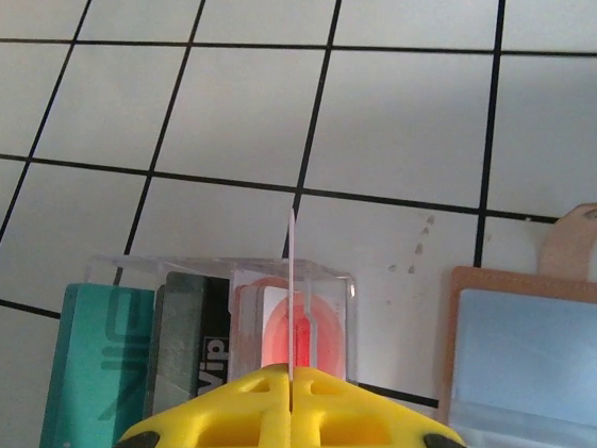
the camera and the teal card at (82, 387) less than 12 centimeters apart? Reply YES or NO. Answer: NO.
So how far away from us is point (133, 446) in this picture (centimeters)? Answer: The camera is 5.9 centimeters from point (133, 446).
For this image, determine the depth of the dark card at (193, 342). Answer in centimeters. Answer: Roughly 18.2 centimeters.
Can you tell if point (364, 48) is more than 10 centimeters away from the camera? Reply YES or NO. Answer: YES.
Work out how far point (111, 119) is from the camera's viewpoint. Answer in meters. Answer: About 0.290 meters.
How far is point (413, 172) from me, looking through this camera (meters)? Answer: The camera is 0.239 meters from point (413, 172).
